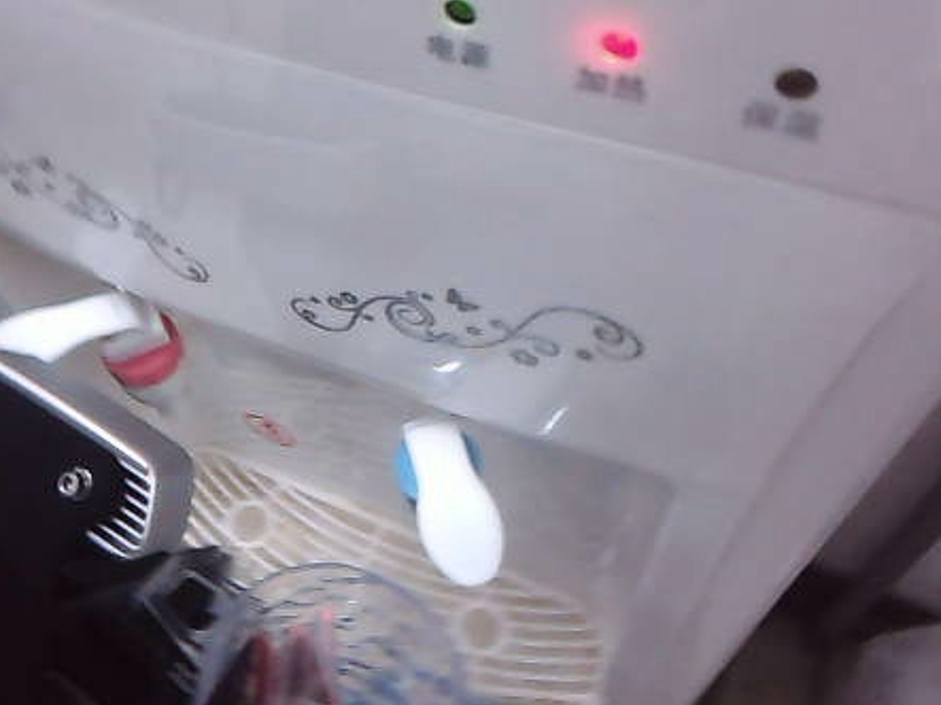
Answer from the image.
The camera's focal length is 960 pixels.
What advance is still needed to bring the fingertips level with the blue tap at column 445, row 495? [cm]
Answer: 11.8
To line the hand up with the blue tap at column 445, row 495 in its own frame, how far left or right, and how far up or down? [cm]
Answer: right 2.8 / down 9.6
